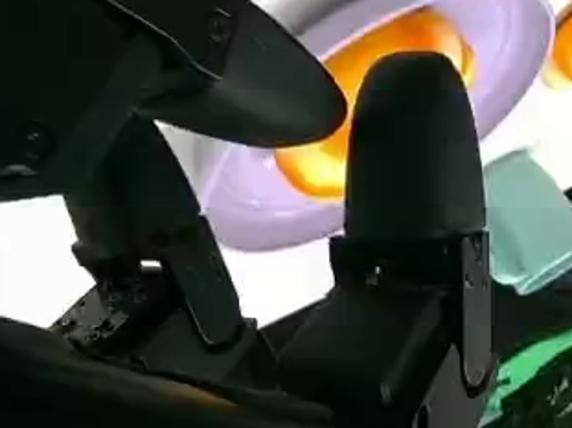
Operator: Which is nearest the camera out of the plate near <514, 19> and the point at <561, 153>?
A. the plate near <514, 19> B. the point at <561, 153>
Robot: A
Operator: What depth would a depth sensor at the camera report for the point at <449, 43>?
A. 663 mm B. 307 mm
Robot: B
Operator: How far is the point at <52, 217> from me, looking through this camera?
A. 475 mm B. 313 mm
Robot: B
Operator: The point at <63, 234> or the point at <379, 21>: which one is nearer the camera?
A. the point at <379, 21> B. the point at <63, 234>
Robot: A
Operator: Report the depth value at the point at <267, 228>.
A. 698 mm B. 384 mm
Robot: B
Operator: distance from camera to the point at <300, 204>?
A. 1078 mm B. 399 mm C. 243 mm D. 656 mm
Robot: B
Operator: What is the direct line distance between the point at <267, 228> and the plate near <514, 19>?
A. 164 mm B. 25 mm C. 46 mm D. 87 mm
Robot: A
